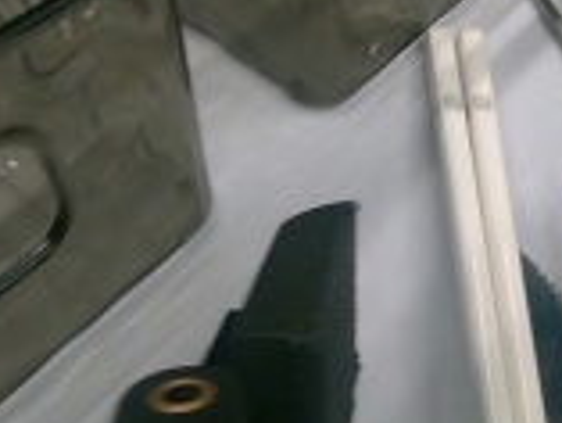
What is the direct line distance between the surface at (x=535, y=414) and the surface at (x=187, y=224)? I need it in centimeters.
Around 8.5 cm

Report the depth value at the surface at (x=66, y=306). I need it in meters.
Around 0.160 m

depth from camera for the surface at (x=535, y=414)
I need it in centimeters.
Around 15.0 cm

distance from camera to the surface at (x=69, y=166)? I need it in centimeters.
Around 13.6 cm

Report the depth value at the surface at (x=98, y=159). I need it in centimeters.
Around 14.1 cm

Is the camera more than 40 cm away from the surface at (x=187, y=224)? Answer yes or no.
No

